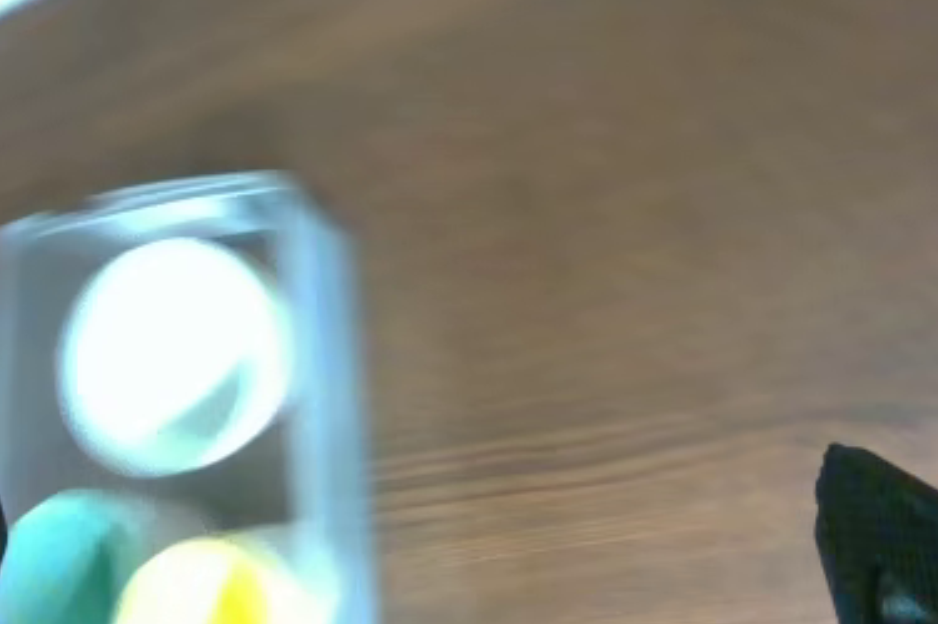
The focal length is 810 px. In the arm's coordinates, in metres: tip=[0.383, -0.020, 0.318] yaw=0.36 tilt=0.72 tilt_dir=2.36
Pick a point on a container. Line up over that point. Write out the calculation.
Container: at (315, 458)
Going straight down, the gripper lands at: (623, 406)
Offset right in the image: about -0.133 m
Offset up in the image: about -0.023 m
Image right, in the arm's axes = (cos(yaw), sin(yaw)) = (cos(0.36), sin(0.36)) = (0.936, 0.352)
Image up, in the arm's axes = (-sin(yaw), cos(yaw)) = (-0.352, 0.936)
Move = offset right * image right + offset up * image up = -0.133 * (0.936, 0.352) + (-0.023) * (-0.352, 0.936) = (-0.116, -0.068) m
Goal = tip + move = (0.383, -0.020) + (-0.116, -0.068) = (0.267, -0.088) m
Distance to move = sqrt((-0.116)^2 + (-0.068)^2) = 0.134 m
Lined up before moving (within 0.02 m)? 0.134 >= 0.02, so no
